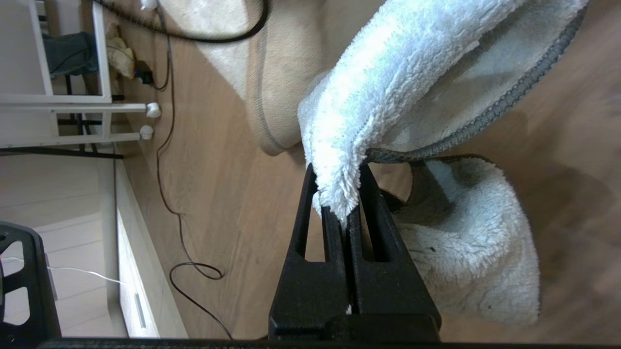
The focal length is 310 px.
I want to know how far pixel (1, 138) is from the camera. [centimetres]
Looks like 86.2cm.
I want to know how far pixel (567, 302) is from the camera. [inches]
The depth is 11.1in.
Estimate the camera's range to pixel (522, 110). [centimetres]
Roughly 27.9cm.
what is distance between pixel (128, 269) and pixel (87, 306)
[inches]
Just about 20.5in.
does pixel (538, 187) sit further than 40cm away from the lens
No.
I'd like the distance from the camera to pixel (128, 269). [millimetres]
It's about 1812mm away.
